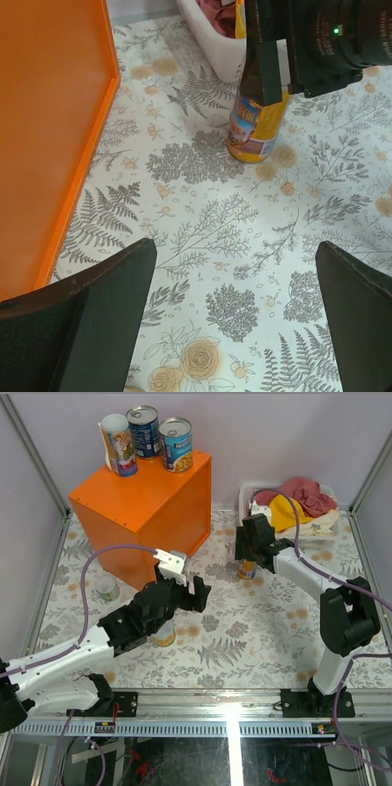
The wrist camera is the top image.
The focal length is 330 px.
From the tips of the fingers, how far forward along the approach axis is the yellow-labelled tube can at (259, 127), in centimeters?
24.6 centimetres
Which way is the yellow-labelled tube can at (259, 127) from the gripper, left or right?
right
